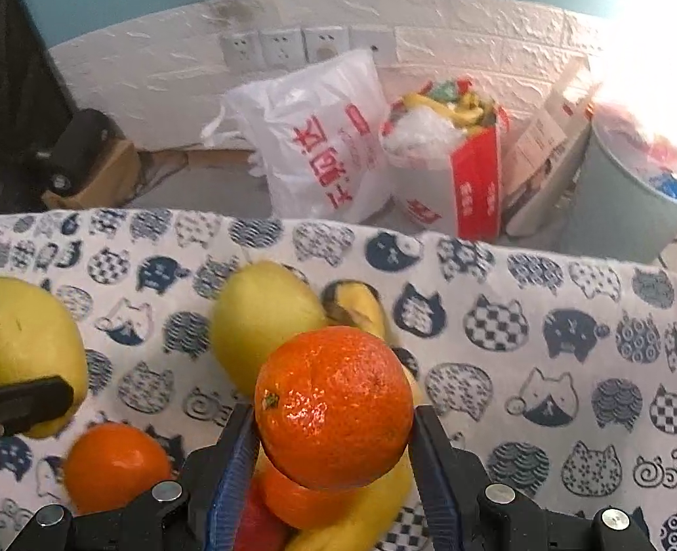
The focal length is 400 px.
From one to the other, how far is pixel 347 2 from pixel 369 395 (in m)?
0.71

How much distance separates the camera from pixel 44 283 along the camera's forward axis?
11.80 inches

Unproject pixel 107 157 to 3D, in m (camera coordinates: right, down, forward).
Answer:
(-0.592, -0.320, 0.894)

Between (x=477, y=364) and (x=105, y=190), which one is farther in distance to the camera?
(x=105, y=190)

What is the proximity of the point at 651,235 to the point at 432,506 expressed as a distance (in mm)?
656

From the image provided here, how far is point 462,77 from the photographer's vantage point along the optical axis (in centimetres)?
66.1

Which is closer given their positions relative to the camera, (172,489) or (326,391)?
(172,489)

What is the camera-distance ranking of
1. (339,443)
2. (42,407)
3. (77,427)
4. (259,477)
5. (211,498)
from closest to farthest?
(211,498)
(339,443)
(42,407)
(259,477)
(77,427)

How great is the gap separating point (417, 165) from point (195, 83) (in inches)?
21.92

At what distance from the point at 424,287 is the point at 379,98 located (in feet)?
1.76

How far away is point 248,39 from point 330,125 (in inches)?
10.46

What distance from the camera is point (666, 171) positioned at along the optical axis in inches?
17.07

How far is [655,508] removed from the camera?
0.539ft

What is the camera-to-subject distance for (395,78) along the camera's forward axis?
2.291ft

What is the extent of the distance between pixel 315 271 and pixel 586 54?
0.65 m

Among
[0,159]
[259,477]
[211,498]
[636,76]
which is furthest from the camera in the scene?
[0,159]

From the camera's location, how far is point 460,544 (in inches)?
2.39

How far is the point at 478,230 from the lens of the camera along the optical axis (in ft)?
2.23

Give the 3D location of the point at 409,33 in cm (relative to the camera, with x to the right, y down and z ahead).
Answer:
(12.5, -43.0, 61.7)

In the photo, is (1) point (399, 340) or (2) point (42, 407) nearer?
(2) point (42, 407)

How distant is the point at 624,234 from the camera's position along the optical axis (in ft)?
1.78

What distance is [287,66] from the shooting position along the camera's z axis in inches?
28.49

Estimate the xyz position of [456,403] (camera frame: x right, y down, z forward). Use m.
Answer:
(0.074, 0.079, 0.236)
